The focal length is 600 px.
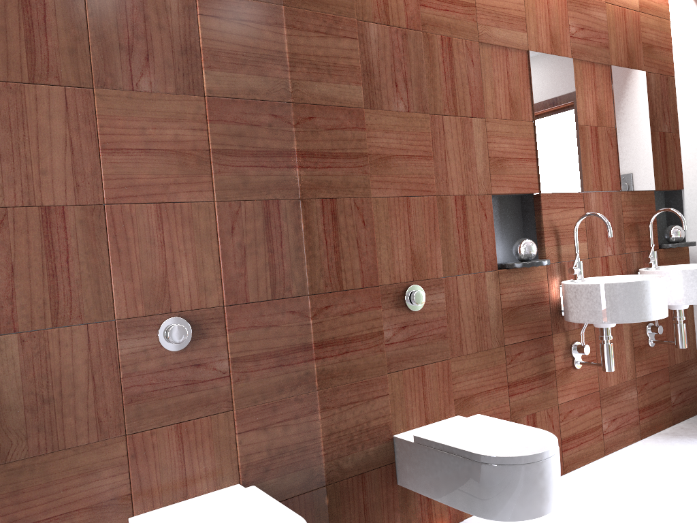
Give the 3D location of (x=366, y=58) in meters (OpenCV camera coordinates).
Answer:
(0.05, -0.55, 1.64)

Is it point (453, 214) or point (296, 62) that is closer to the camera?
point (453, 214)

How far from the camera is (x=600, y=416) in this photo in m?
1.14

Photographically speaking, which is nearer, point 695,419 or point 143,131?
point 695,419

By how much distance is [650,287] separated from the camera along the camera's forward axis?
1036mm

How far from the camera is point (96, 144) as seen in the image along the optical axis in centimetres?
165

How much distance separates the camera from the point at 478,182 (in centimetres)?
134

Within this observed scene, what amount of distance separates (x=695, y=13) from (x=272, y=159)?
127 cm

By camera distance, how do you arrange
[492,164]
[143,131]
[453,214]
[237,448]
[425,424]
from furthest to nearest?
[237,448]
[143,131]
[425,424]
[453,214]
[492,164]

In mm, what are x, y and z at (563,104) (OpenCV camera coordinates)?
(408, -298, 1148)

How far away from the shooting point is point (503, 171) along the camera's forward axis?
4.20 ft

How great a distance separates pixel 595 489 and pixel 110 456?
4.00ft

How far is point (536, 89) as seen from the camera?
47.1 inches

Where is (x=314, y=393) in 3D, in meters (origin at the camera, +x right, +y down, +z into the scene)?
(-0.11, 0.44, 1.99)

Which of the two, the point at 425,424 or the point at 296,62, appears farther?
the point at 296,62

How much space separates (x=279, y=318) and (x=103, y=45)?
0.94 meters

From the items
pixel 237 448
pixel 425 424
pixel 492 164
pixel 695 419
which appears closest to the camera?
pixel 695 419

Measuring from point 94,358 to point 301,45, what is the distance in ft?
3.67

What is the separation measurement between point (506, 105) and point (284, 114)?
0.90 m

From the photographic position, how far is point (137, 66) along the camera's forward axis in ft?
5.62

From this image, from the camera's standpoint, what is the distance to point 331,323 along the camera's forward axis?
74.4 inches

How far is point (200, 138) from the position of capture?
1.81m

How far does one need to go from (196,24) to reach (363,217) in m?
0.78
